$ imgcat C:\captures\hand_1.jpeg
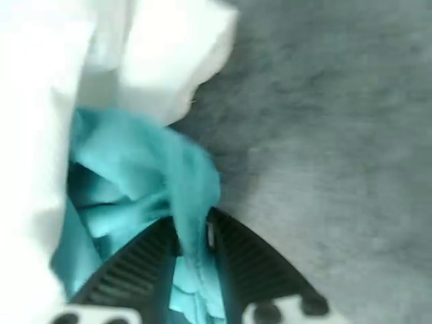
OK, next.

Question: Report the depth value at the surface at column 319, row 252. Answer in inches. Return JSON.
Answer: {"result_in": 6.7}

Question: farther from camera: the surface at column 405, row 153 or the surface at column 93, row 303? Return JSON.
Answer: {"result": "surface at column 405, row 153"}

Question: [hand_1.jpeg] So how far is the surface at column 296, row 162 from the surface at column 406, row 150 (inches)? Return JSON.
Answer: {"result_in": 2.1}

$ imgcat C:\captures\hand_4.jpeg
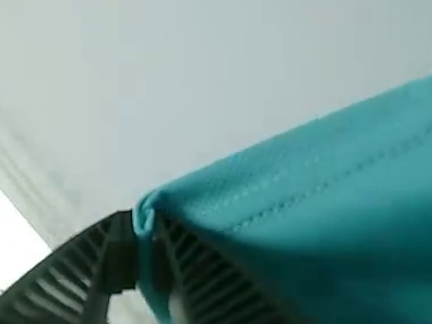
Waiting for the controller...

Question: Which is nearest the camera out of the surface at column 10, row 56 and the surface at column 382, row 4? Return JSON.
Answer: {"result": "surface at column 382, row 4"}

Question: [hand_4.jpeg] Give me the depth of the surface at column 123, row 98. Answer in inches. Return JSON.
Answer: {"result_in": 21.4}

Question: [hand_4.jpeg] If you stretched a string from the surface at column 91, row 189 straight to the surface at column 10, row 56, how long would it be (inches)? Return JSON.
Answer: {"result_in": 7.1}

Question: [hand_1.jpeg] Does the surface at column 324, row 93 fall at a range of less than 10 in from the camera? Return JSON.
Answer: {"result": true}

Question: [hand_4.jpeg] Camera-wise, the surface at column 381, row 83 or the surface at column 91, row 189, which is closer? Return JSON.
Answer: {"result": "surface at column 381, row 83"}

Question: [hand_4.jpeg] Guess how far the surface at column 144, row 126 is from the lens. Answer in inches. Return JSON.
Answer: {"result_in": 21.7}

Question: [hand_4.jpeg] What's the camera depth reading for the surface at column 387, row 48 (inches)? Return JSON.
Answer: {"result_in": 17.7}

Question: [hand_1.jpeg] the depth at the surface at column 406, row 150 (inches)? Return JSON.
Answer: {"result_in": 5.8}

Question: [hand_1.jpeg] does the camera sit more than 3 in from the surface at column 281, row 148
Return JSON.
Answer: {"result": true}

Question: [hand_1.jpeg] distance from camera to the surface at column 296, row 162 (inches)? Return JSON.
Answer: {"result_in": 6.0}

